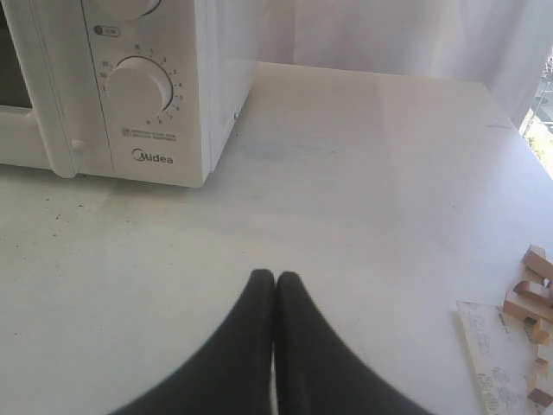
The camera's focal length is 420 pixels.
Query: how much sideways and how much vertical for the gripper to target the printed sheet near (501, 354)
Report lengths in centimetres.
Result: right by 14.7 cm, down by 12.5 cm
Query: camera to the printed sheet near (501, 354) distance pls
Report lengths in centimetres.
Result: around 27.6 cm
